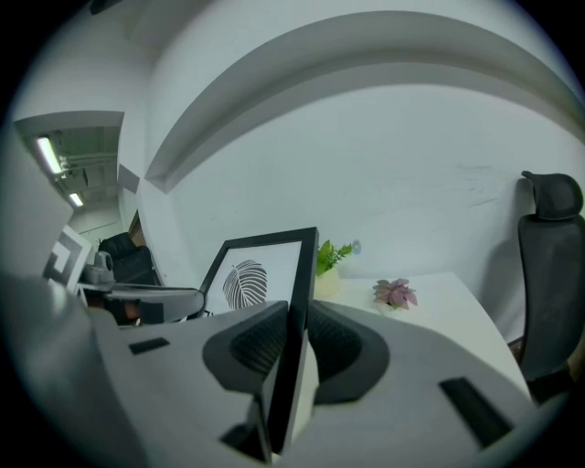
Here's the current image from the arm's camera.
the point at (203, 178) to the point at (295, 301) dist (millimetres):
741
estimated depth of the point at (290, 145) (millimetres):
399
the point at (225, 297) depth value (millimetres):
139
